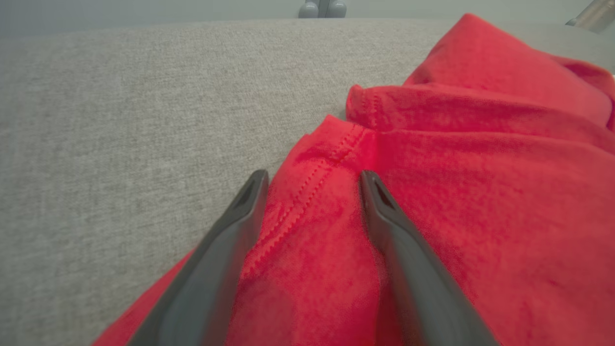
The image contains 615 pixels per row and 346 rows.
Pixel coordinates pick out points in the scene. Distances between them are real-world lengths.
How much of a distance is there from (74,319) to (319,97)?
0.136 meters

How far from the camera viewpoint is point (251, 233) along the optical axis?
8.2cm

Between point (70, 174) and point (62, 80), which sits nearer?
point (70, 174)

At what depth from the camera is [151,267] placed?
3.16 inches

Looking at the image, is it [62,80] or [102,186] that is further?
[62,80]

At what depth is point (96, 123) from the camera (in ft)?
0.345

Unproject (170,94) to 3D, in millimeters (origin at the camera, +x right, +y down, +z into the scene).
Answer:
(-71, -41, 121)

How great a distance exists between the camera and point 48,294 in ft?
0.234

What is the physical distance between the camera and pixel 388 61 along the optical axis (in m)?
0.169

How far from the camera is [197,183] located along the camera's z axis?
0.098 m

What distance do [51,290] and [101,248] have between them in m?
0.018

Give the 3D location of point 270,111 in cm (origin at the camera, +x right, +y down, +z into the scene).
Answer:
(-1.9, -3.2, 12.4)

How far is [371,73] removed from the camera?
0.512ft

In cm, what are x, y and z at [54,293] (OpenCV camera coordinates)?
(-8.1, 3.9, 7.2)

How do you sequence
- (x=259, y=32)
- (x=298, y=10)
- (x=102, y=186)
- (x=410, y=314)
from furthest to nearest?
(x=298, y=10) → (x=259, y=32) → (x=102, y=186) → (x=410, y=314)

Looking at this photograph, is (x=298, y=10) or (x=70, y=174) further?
(x=298, y=10)

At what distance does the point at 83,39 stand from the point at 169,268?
162 millimetres

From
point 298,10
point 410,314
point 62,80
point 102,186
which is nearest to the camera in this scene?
point 410,314

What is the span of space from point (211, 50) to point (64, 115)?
8.6cm

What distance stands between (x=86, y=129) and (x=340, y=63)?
0.146m

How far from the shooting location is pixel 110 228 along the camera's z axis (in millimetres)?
84

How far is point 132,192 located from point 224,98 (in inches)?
2.46

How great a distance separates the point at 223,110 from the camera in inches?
4.72
